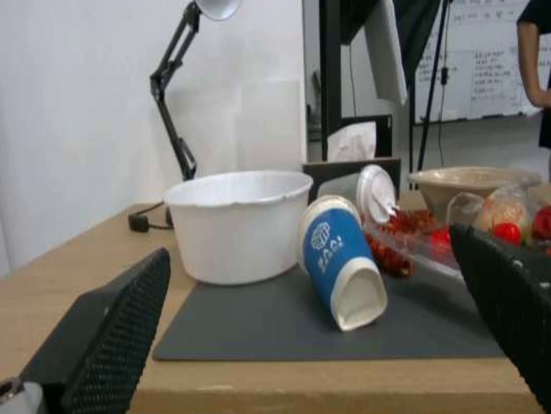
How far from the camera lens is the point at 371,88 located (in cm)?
260.3

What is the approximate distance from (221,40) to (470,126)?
8.521 ft

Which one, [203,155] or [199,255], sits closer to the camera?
[199,255]

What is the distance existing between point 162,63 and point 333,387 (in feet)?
2.222

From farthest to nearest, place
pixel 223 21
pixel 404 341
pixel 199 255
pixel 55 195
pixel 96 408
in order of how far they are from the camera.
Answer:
pixel 55 195
pixel 223 21
pixel 199 255
pixel 404 341
pixel 96 408

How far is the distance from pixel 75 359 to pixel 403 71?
1374 millimetres

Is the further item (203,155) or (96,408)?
(203,155)

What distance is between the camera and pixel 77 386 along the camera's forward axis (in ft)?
0.227

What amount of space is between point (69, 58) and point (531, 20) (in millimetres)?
1677

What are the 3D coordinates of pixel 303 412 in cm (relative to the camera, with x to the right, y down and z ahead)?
(2.3, 12.6, 27.0)

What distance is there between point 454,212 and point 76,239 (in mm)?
705

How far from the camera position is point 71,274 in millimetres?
527

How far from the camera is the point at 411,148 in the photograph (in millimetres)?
2433

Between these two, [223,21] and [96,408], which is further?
[223,21]

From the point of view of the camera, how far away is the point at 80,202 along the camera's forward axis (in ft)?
3.159

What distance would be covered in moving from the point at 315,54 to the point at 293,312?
7.331 feet

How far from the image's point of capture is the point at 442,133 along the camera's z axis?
280.1 centimetres

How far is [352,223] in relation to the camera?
379 mm

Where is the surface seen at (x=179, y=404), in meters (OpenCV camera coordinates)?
(-0.080, 0.125, 0.281)

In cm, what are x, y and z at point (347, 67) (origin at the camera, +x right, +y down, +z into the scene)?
(55.4, -79.0, 258.8)

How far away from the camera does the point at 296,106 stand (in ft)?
2.691

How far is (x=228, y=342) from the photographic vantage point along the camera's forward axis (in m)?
0.335

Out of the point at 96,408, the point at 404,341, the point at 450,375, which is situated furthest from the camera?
the point at 404,341
